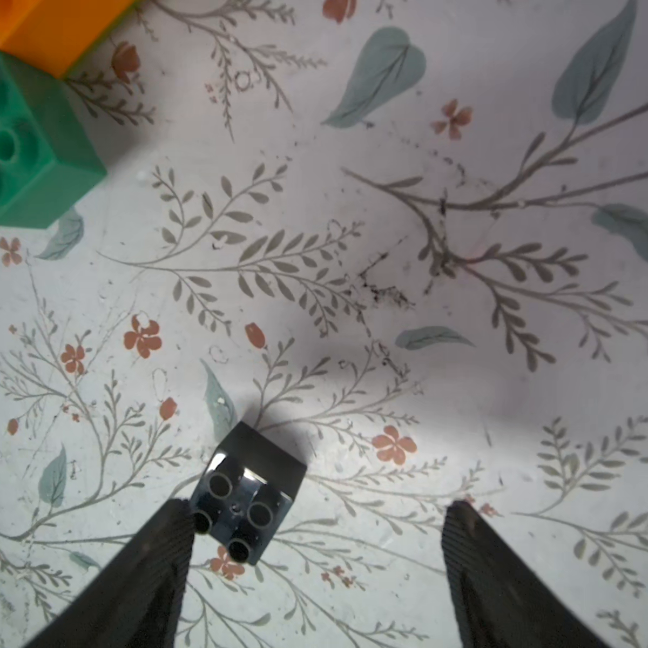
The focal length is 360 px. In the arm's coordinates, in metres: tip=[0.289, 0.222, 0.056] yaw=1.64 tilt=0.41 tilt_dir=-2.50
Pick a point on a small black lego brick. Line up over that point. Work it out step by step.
Small black lego brick: pixel (247, 499)
Going straight down, the gripper lands at: (346, 446)
Error right in the image ≈ -0.032 m
Error up in the image ≈ -0.013 m
Image right, in the arm's axes = (cos(yaw), sin(yaw)) = (cos(1.64), sin(1.64)) = (-0.069, 0.998)
Image up, in the arm's axes = (-sin(yaw), cos(yaw)) = (-0.998, -0.069)
Move = error right · image right + error up · image up = -0.032 · (-0.069, 0.998) + (-0.013) · (-0.998, -0.069) = (0.015, -0.031) m
Target = tip + move = (0.289, 0.222) + (0.015, -0.031) = (0.304, 0.191) m
Length of the move = √(0.015² + (-0.031)²) = 0.034 m
Already lined up (within 0.02 m)? 0.034 ≥ 0.02, so no
